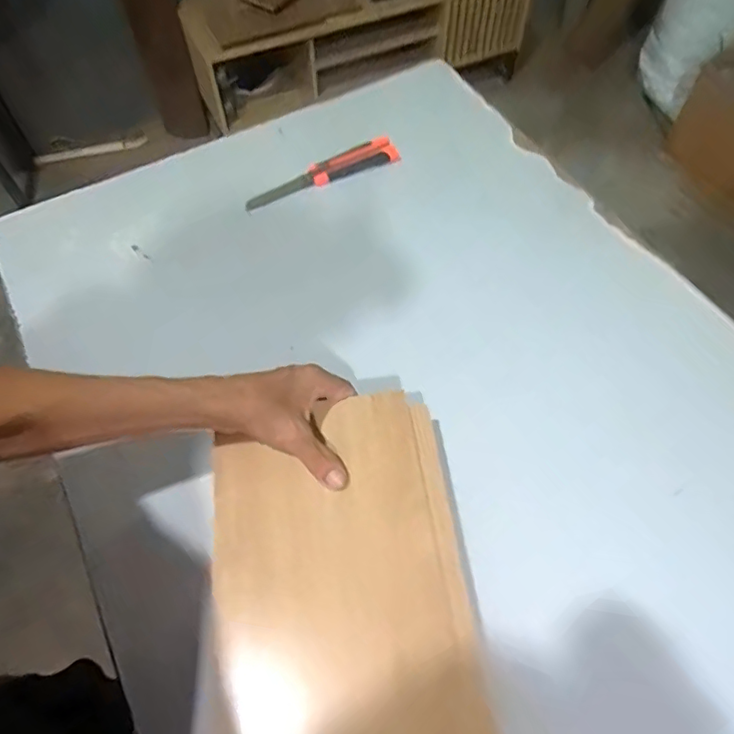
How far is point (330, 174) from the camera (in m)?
0.72
